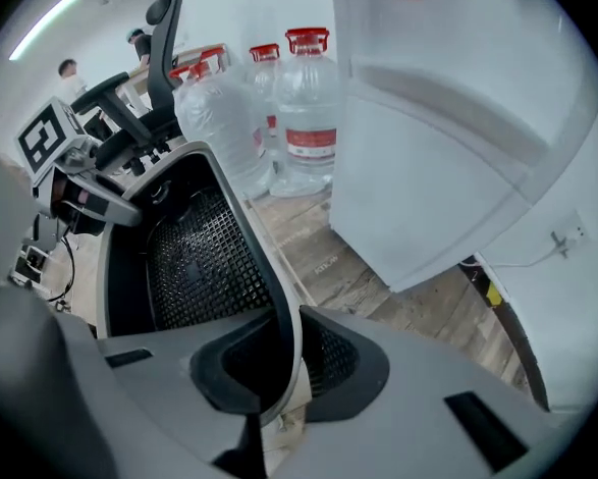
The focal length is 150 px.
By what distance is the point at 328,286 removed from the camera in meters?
0.432

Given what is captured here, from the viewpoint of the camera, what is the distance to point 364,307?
393 mm

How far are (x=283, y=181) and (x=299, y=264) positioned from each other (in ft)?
1.152

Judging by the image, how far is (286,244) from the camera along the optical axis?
511 mm

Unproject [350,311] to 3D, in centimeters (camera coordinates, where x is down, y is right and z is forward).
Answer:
(19.7, 14.2, 39.2)

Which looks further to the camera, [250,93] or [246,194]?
[246,194]

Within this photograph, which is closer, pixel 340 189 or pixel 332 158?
pixel 340 189

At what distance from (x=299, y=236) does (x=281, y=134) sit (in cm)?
36.8

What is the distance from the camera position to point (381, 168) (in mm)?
207

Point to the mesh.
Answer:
(197, 261)

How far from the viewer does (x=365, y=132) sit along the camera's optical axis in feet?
0.623

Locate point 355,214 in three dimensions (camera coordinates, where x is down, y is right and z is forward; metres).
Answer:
(-0.058, 0.131, 0.346)

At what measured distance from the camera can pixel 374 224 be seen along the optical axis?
302mm

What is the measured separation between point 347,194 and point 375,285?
0.274m

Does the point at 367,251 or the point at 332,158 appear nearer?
the point at 367,251

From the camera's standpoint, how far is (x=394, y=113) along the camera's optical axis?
0.134 meters

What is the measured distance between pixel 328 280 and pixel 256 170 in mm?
464

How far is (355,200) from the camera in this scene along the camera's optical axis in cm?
31.6
